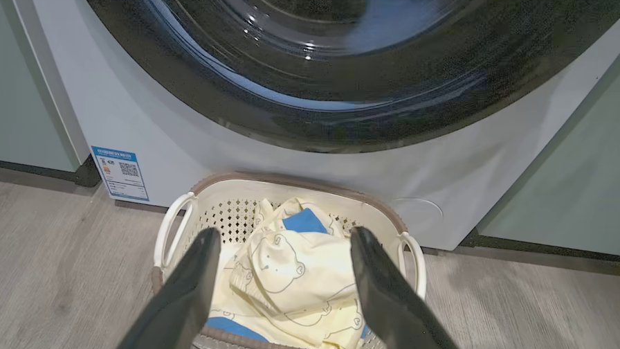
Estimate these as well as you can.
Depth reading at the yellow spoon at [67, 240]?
can't see any yellow spoon

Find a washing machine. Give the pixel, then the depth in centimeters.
[156, 119], 43.0 cm

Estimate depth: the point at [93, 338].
43.1 cm

